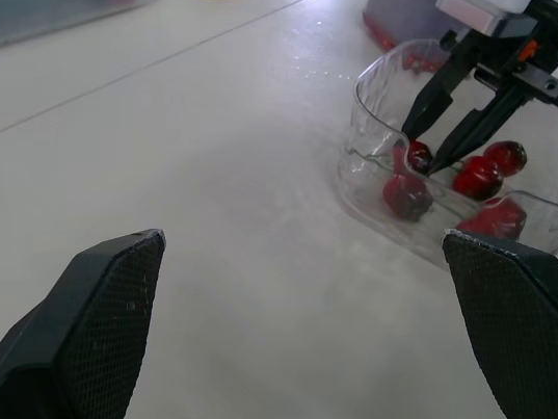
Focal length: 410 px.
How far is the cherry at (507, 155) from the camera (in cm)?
26.9
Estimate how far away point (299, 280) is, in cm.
22.9
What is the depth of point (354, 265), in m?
0.24
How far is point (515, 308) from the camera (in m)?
0.07
